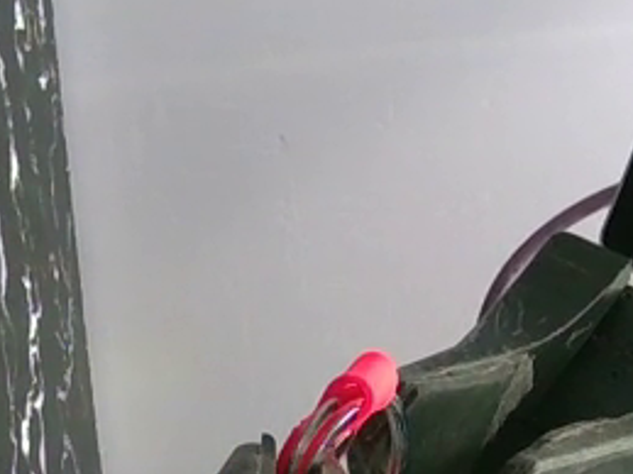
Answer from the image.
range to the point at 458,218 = 28.6 in
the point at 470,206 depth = 28.6 in
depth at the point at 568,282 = 9.5 in
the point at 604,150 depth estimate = 28.6 in
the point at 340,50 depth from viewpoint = 29.3 in
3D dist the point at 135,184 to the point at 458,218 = 9.7 in
